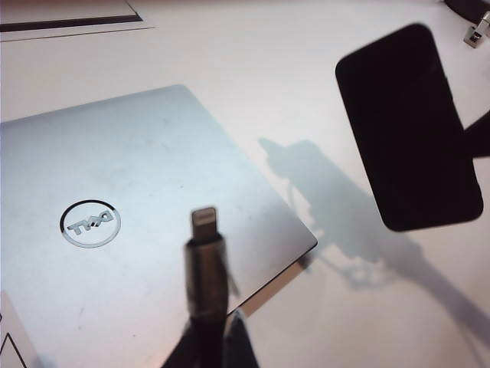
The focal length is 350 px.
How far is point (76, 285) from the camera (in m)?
0.23
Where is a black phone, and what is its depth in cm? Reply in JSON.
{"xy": [407, 128], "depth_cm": 28.3}
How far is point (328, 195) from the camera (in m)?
0.40
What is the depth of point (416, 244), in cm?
40.2
